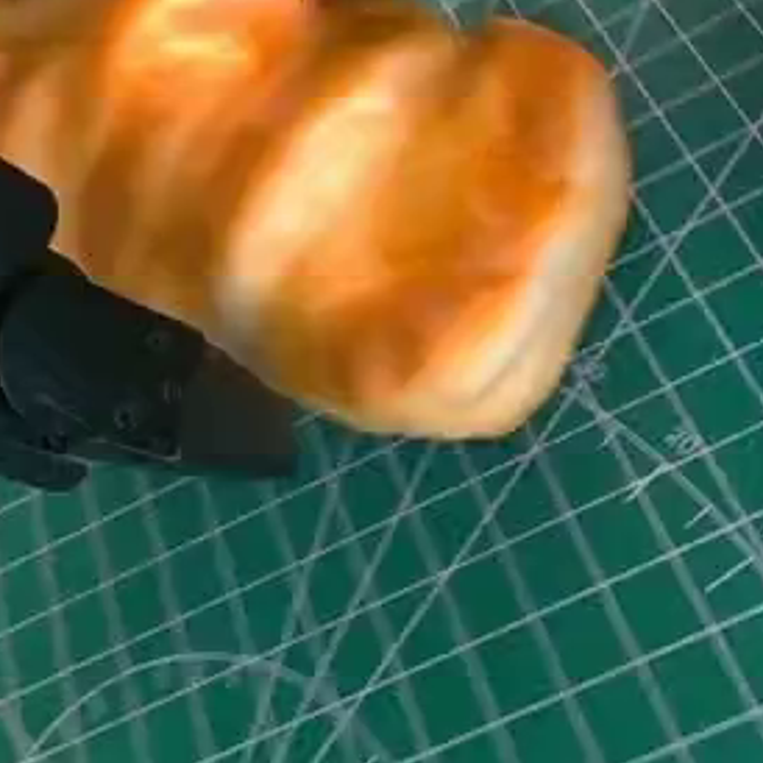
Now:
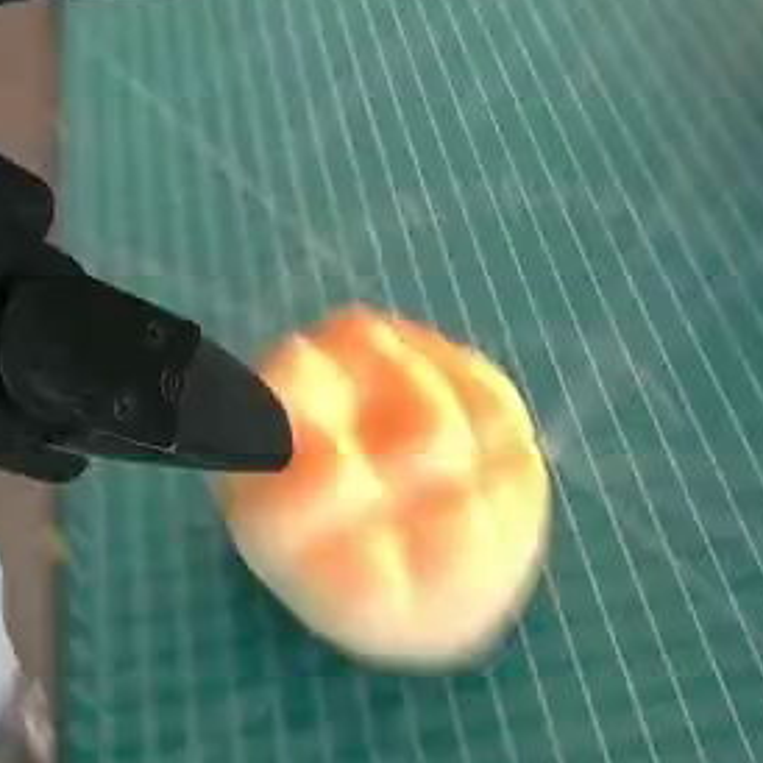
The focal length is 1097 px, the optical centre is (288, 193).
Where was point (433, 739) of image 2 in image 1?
out of view
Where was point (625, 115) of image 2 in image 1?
hidden
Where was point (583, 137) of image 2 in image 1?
hidden
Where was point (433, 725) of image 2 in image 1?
out of view
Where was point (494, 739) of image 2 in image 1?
out of view
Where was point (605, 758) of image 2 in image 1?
out of view
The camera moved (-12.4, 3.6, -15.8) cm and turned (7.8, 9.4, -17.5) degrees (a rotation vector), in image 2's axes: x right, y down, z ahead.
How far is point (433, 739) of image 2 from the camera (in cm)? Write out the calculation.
Same point in image 1: out of view, so can't triangulate
Depth by eye: about 23.0 cm
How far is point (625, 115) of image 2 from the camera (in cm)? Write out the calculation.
Same point in image 1: hidden, so can't triangulate
Depth by eye: about 34.7 cm
